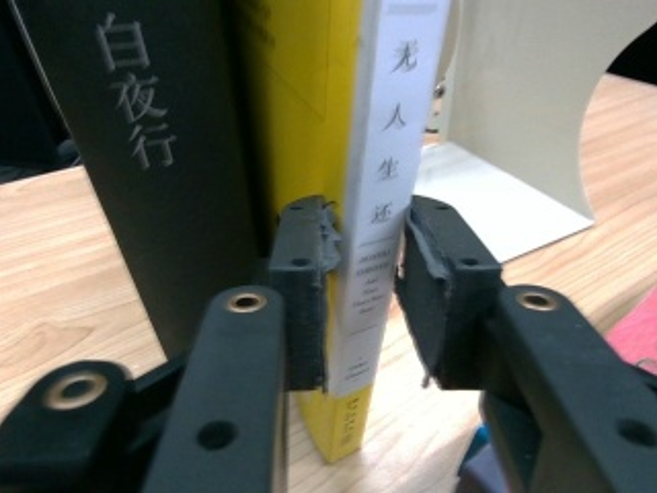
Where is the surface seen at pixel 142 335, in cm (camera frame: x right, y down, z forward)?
(-8.4, 4.0, 20.2)

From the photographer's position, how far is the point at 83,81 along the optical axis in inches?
3.67

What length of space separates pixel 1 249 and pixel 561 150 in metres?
0.33

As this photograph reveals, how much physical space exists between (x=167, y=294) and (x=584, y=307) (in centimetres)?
18.6

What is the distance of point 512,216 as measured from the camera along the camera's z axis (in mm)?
267

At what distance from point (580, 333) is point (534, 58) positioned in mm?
245

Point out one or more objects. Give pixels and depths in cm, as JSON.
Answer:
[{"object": "dark book", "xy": [155, 175], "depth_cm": 11.0}, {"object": "yellow book", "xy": [376, 206], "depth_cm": 8.8}, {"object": "metal bookend", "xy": [516, 132], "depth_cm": 28.9}]

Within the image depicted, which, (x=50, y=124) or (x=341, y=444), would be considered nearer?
(x=341, y=444)

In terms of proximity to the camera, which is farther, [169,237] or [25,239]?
[25,239]

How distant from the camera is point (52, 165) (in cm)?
146.1

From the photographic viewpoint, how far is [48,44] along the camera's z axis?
89mm

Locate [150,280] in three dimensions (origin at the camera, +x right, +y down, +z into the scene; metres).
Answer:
(-0.052, 0.010, 0.132)

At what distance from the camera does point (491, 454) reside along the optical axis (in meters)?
0.10

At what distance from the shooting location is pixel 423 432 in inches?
6.36

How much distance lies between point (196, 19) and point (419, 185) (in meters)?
0.22

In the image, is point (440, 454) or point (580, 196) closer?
point (440, 454)

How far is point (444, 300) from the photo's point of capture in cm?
7.7

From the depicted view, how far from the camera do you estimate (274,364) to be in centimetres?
6.1
